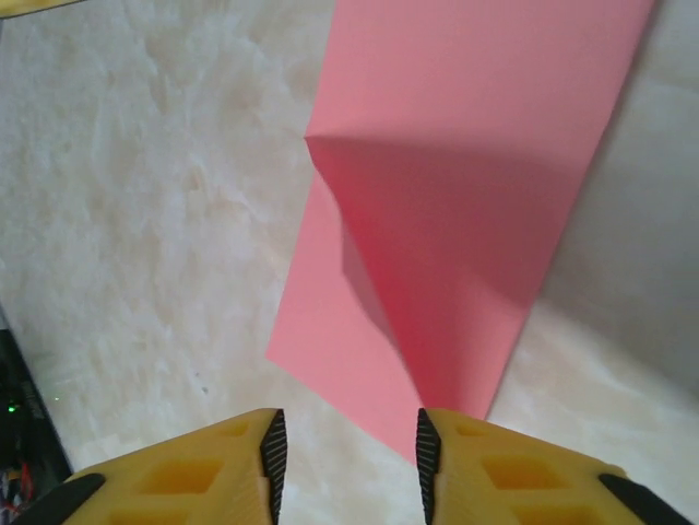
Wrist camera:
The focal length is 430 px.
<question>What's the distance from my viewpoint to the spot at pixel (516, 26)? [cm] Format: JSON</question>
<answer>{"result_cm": 12.9}</answer>
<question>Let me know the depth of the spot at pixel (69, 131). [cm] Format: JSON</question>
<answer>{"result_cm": 32.6}</answer>
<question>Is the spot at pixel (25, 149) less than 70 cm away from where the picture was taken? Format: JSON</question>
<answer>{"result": true}</answer>
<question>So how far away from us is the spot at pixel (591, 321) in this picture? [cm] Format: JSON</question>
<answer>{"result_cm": 11.8}</answer>
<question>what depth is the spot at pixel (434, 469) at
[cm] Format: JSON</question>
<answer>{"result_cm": 8.3}</answer>
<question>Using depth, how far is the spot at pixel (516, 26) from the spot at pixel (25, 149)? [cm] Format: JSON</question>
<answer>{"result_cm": 42.7}</answer>
